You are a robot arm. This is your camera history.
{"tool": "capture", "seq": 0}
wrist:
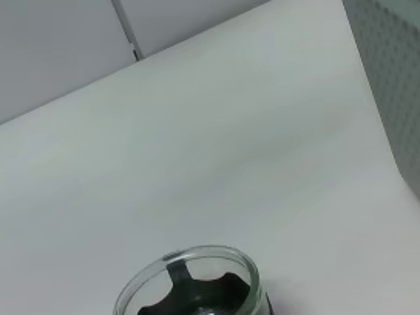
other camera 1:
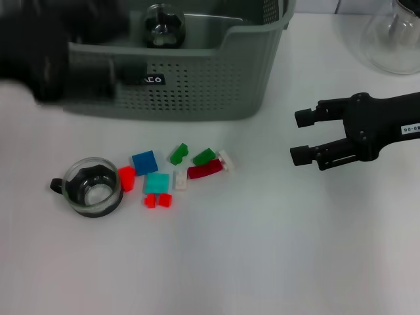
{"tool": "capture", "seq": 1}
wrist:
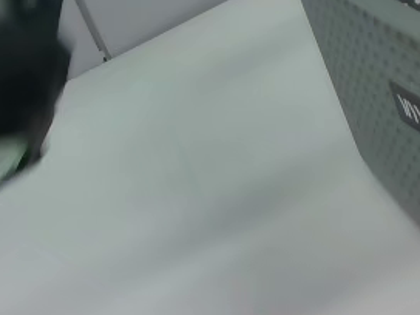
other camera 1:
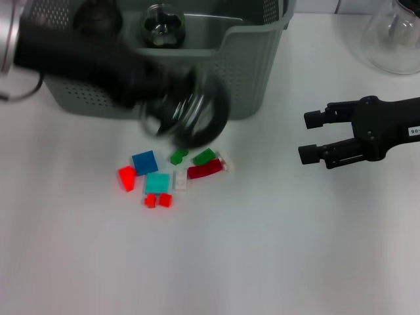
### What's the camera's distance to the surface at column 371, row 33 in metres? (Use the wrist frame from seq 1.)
0.406 metres

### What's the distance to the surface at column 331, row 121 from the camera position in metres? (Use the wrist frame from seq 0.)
0.632 metres

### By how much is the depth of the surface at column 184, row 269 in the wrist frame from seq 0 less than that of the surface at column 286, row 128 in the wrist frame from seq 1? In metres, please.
0.139 metres

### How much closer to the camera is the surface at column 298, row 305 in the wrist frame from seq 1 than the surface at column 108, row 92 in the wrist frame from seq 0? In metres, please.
0.298 metres

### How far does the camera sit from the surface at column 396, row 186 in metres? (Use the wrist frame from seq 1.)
0.493 metres

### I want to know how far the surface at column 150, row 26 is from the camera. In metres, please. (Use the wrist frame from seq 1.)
0.829 metres

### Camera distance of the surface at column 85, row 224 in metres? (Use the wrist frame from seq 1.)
0.619 metres

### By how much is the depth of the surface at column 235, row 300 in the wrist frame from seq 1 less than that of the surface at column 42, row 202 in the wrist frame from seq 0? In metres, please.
0.165 metres

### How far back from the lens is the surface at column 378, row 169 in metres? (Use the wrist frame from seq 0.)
0.571 metres

